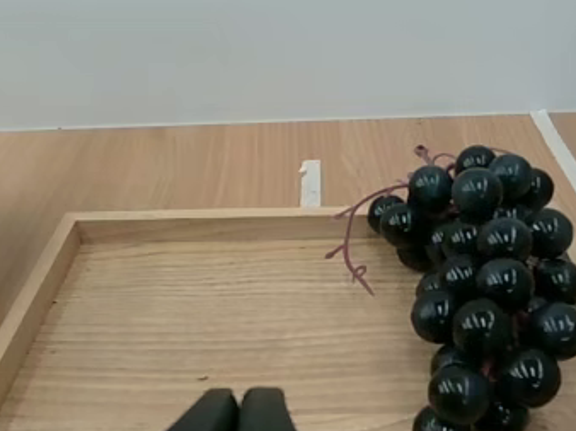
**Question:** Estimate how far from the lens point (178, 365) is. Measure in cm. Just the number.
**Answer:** 28.0

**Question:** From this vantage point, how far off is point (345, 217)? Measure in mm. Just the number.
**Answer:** 341

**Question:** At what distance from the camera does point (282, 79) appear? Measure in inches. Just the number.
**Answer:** 18.4

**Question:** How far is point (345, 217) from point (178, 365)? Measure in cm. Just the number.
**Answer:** 11.6

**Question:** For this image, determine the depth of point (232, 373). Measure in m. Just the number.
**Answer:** 0.275

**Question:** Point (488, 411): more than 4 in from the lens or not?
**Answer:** yes

